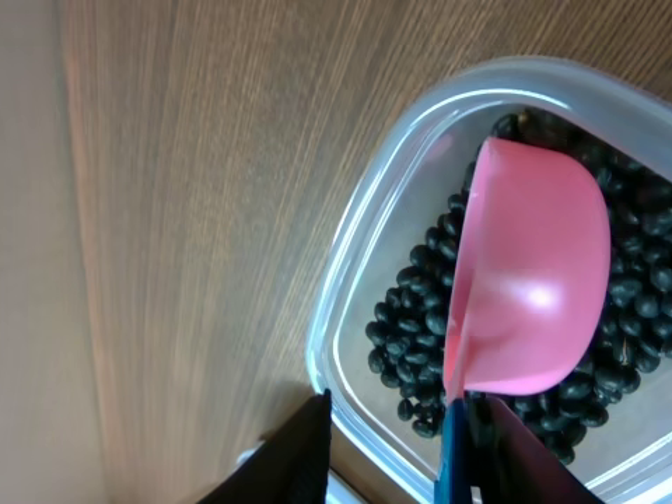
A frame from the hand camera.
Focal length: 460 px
> sideways + vertical offset from gripper axis to the pink scoop
I need it in cm.
The end effector points straight at the pink scoop after shifting 3.4 centimeters to the right and 1.8 centimeters up.
> tcp to the pink scoop along the approach axis, how far
I need it in cm.
Measured along the approach axis, the fingertips are short of the pink scoop by 4.0 centimeters.
